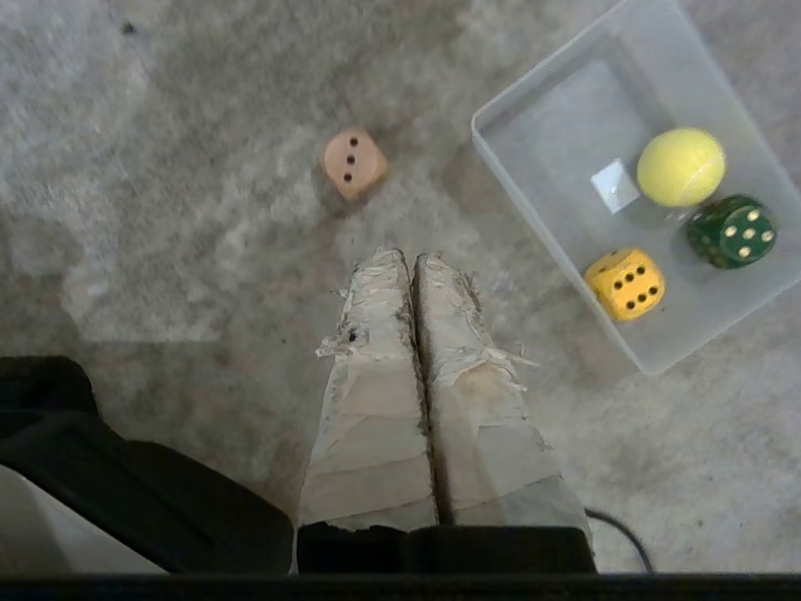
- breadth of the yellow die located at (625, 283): 6 centimetres
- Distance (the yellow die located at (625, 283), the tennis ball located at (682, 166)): 10 centimetres
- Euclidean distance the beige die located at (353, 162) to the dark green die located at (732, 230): 32 centimetres
